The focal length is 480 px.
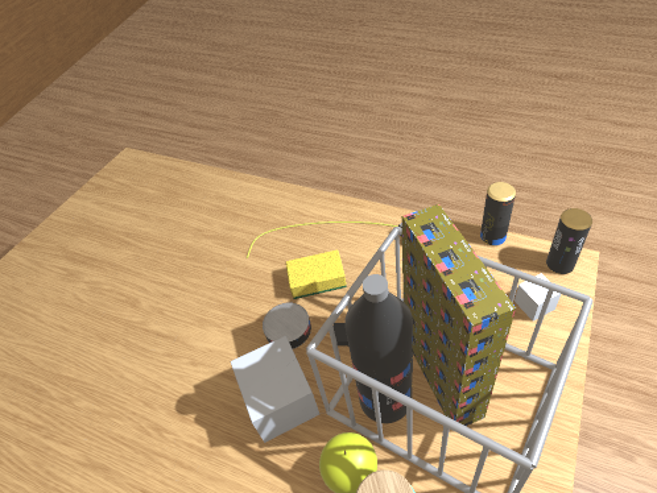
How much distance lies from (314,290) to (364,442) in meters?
0.33

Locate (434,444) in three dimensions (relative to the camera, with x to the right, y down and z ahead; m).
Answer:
(0.164, 0.306, 0.733)

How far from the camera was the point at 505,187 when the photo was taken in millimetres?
893

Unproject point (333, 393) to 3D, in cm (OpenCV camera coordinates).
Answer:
(0.9, 24.7, 81.3)

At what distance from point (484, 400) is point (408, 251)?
25.0 centimetres

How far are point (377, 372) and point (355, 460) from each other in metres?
0.13

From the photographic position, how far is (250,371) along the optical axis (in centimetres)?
76.8

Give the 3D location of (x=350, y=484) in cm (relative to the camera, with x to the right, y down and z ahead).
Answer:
(3.0, 32.4, 65.7)

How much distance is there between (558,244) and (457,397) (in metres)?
0.38

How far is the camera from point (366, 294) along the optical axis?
564 mm

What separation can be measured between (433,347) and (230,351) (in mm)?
389

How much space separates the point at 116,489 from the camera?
76.0 centimetres

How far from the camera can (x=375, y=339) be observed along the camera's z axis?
0.59m

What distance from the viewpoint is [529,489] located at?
67.3 centimetres

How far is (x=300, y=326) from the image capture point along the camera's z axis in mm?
868

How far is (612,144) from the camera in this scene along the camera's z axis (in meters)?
2.31

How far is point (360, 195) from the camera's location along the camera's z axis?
2292 millimetres
